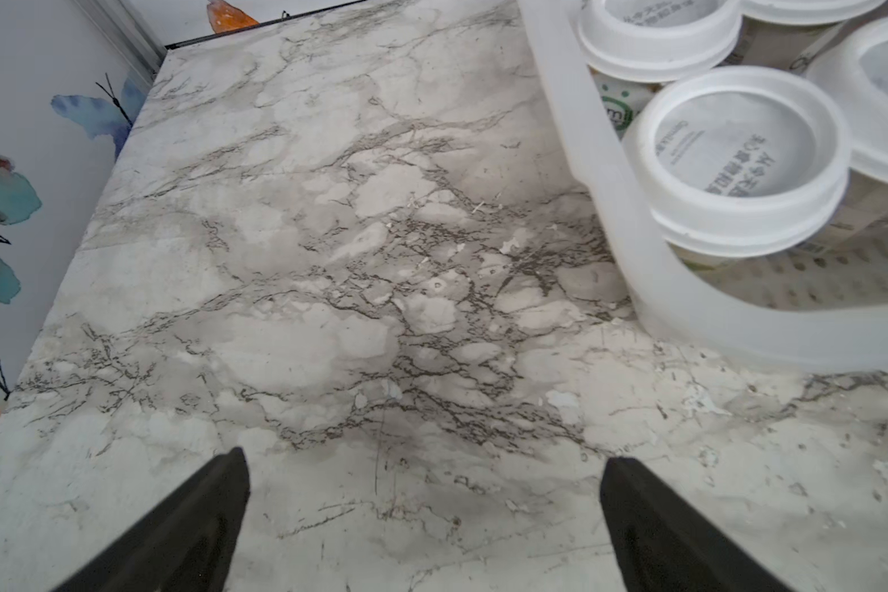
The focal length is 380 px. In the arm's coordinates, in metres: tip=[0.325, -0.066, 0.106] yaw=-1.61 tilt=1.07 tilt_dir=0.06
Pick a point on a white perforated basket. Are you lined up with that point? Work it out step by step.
White perforated basket: pixel (770, 316)
Spot straight below the gripper: (460, 499)
Offset right in the picture ~ 0.086 m
Offset up in the picture ~ 0.028 m
Picture right, in the arm's axes = (cos(yaw), sin(yaw)) = (cos(-1.61), sin(-1.61)) = (-0.039, -0.999)
Picture up, in the arm's axes = (-sin(yaw), cos(yaw)) = (0.999, -0.039)
Move = offset right * picture right + offset up * picture up = 0.086 * (-0.039, -0.999) + 0.028 * (0.999, -0.039) = (0.025, -0.087) m
New position = tip + move = (0.325, -0.066) + (0.025, -0.087) = (0.350, -0.153) m
Length of the move = sqrt(0.025**2 + (-0.087)**2) = 0.091 m
Lined up (within 0.02 m)? 0.091 >= 0.02, so no
